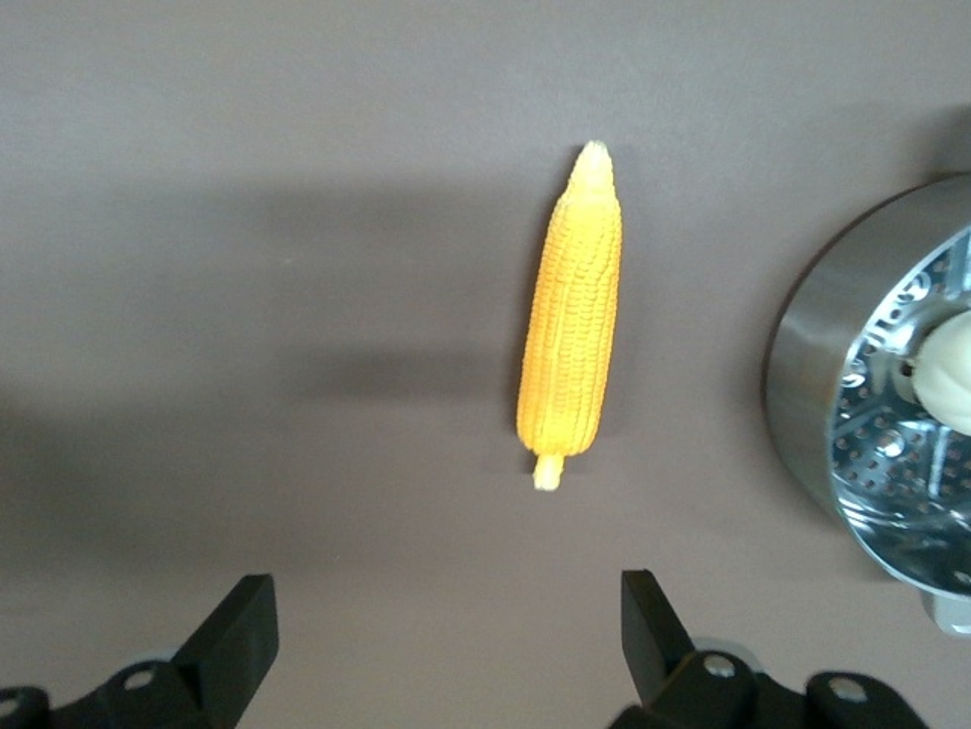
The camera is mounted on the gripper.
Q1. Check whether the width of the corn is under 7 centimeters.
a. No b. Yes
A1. b.

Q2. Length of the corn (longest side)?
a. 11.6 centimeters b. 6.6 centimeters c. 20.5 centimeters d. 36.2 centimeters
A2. c.

